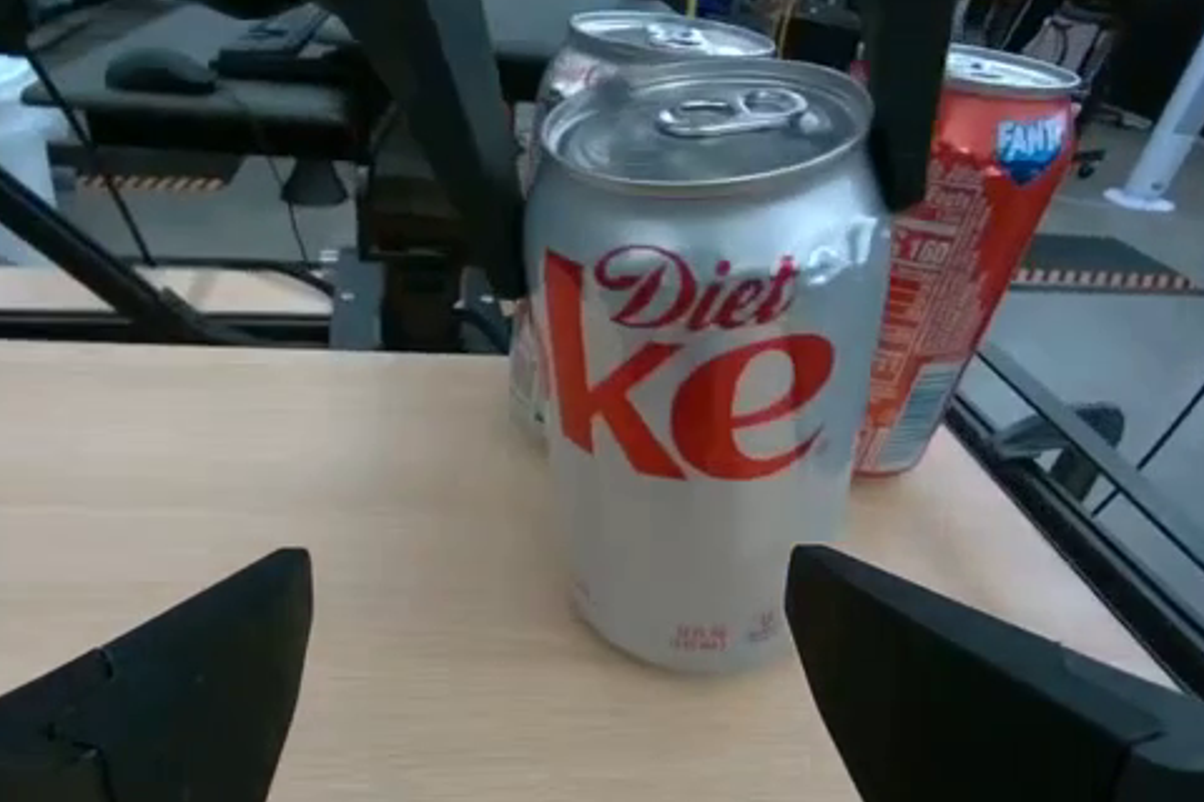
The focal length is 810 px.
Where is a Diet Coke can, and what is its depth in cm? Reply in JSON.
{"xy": [703, 357], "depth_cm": 13.0}
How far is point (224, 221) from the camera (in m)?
2.738
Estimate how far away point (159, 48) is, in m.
0.922
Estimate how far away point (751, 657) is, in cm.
18.3
